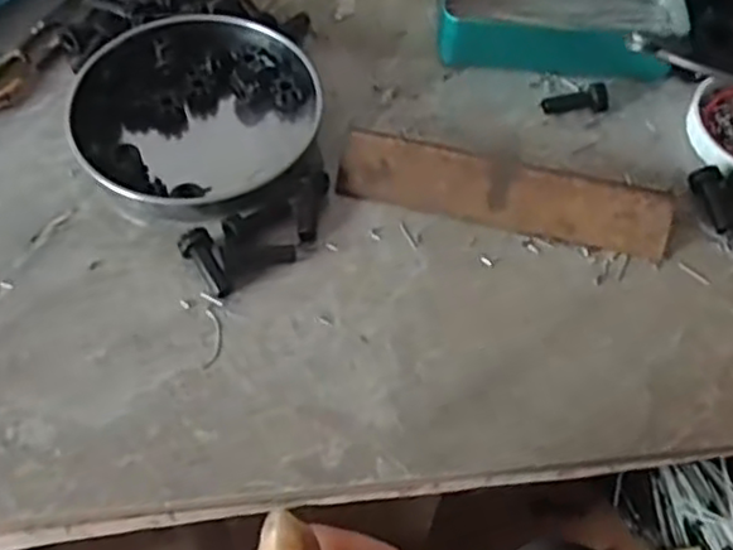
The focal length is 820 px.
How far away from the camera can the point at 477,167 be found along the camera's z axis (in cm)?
44.8

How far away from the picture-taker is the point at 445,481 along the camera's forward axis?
38.2 cm

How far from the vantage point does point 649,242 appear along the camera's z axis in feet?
1.456

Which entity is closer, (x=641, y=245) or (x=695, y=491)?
(x=641, y=245)

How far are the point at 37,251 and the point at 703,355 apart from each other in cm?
35.1

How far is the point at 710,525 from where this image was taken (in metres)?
1.094

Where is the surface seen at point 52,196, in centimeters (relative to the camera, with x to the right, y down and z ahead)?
(-17.5, -4.4, 45.7)

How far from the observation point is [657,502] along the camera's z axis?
1149mm

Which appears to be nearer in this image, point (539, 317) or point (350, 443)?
point (350, 443)

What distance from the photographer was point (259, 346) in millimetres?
407

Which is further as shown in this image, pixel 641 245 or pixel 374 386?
pixel 641 245

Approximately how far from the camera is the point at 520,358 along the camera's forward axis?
40.9cm

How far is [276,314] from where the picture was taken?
41.6cm

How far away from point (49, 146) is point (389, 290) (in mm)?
219

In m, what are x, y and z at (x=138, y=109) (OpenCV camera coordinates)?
(-0.136, -0.099, 0.489)

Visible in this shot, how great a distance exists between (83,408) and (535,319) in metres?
0.226

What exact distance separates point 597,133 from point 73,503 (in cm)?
35.6

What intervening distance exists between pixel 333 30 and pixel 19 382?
0.976 ft

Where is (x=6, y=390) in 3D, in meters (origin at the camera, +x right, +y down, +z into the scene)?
(-0.171, 0.055, 0.388)

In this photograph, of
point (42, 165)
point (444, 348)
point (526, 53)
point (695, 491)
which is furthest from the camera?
point (695, 491)

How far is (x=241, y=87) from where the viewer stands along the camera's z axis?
0.484 meters

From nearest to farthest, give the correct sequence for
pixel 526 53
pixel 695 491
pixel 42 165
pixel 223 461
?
pixel 223 461, pixel 42 165, pixel 526 53, pixel 695 491

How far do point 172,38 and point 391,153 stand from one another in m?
0.160
